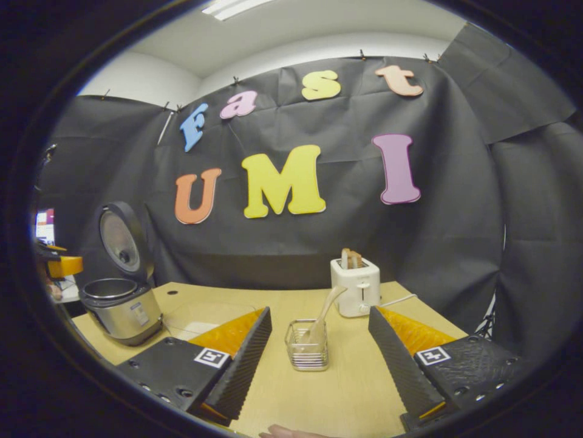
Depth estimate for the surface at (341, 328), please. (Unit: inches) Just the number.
16.6
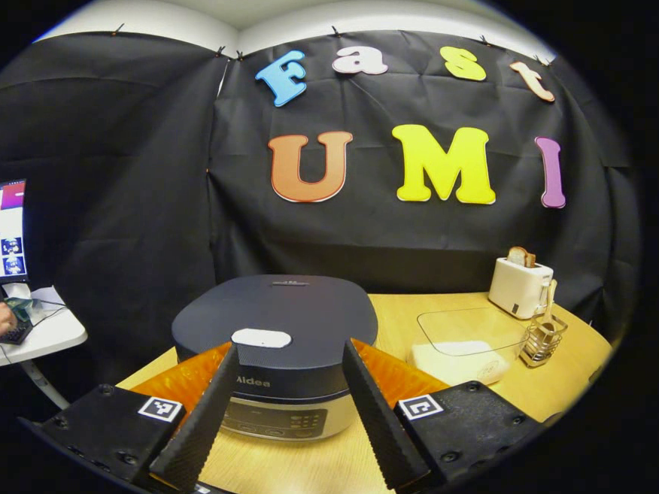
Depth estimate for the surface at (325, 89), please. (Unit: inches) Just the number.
28.2
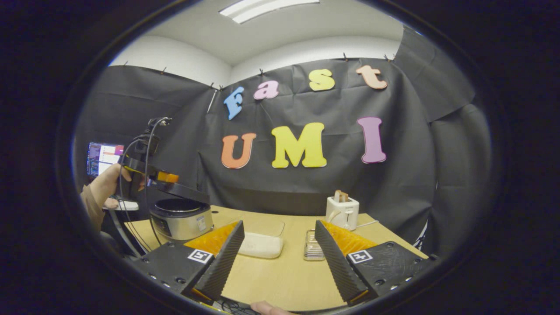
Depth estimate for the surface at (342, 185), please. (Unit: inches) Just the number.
30.5
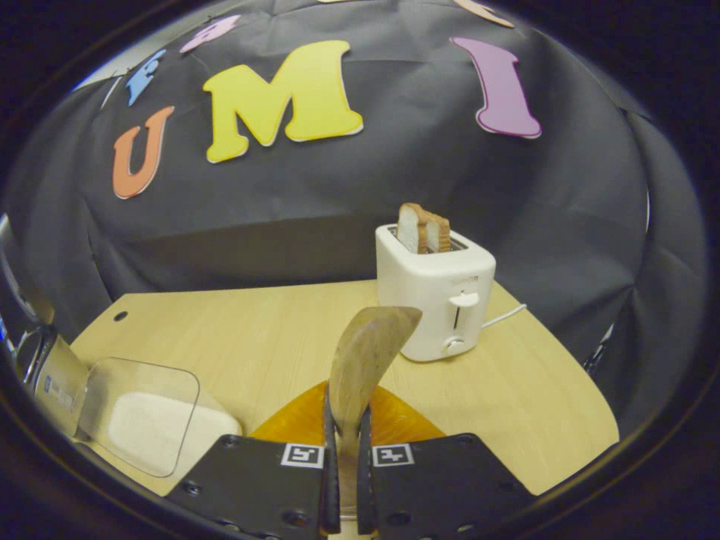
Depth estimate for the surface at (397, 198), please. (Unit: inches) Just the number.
17.6
